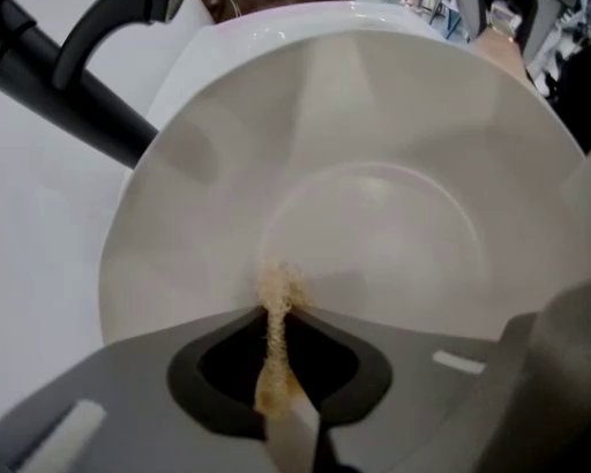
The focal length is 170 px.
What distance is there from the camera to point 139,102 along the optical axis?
13.8cm

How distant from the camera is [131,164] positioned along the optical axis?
9.3 cm

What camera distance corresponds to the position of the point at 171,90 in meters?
0.15

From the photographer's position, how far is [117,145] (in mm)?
74

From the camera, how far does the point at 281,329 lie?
0.323 feet

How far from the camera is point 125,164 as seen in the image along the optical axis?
0.09 metres

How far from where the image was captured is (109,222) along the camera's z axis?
0.406 ft

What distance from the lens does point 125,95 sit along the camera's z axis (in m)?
0.12
